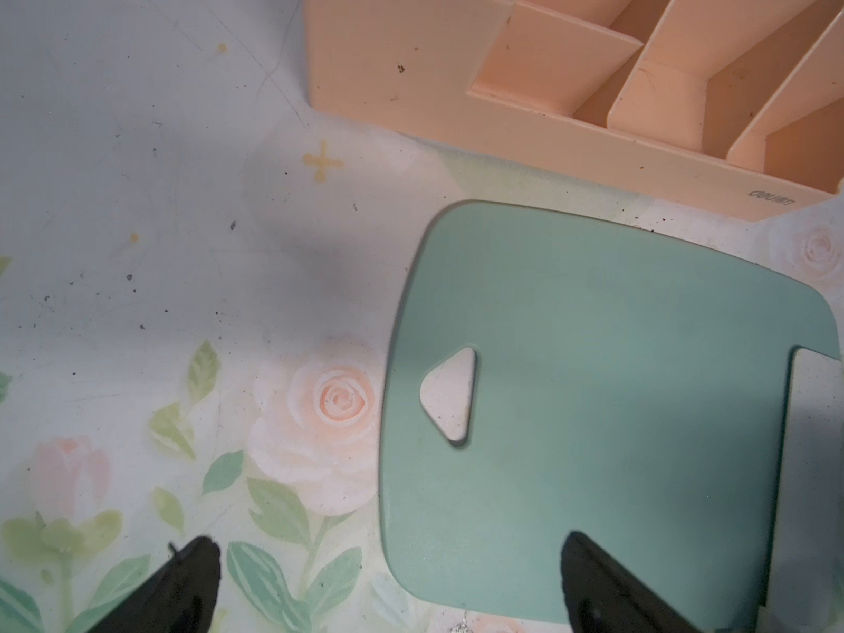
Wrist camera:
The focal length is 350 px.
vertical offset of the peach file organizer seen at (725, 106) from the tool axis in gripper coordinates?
10.2 cm up

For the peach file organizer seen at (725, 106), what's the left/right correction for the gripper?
20.2 cm to the right

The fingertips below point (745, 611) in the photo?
no

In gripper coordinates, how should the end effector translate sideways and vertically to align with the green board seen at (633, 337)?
16.5 cm to the right / 2.9 cm down

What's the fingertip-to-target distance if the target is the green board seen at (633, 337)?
22.6 cm

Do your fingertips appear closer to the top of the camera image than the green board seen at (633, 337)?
no

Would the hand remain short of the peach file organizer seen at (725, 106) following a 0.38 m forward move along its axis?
no

